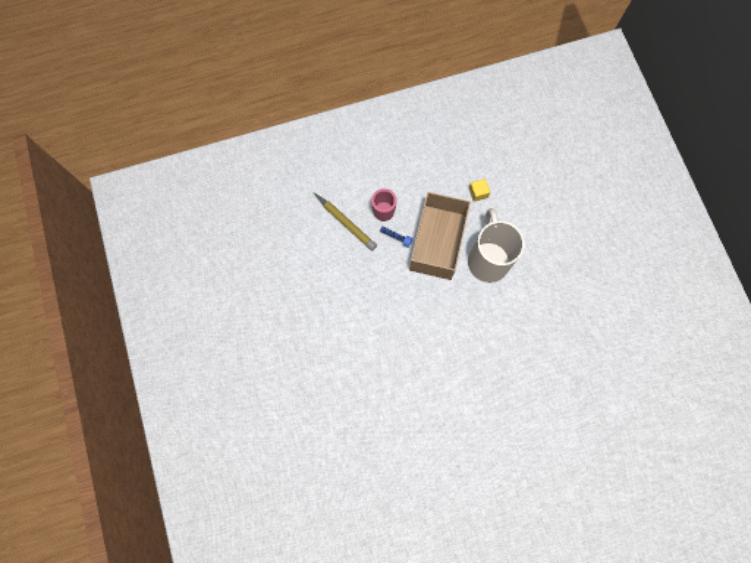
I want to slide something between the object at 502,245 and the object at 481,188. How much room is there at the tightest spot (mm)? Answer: about 45 mm
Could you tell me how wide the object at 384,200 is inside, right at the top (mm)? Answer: about 33 mm
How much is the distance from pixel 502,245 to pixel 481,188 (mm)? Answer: about 105 mm
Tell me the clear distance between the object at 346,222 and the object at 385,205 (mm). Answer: about 35 mm
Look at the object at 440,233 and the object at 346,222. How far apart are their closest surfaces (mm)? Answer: about 63 mm
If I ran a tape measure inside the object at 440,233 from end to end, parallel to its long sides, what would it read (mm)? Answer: about 118 mm
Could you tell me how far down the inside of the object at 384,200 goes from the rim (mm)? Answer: about 46 mm
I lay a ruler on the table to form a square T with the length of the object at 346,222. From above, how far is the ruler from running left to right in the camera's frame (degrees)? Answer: about 46 deg
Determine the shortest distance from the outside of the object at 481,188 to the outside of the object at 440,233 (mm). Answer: about 27 mm
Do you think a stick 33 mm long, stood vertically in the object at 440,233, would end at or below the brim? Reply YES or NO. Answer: YES
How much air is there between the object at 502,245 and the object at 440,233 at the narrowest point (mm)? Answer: about 20 mm
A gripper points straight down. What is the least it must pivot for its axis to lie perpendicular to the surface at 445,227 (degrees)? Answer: about 0 deg
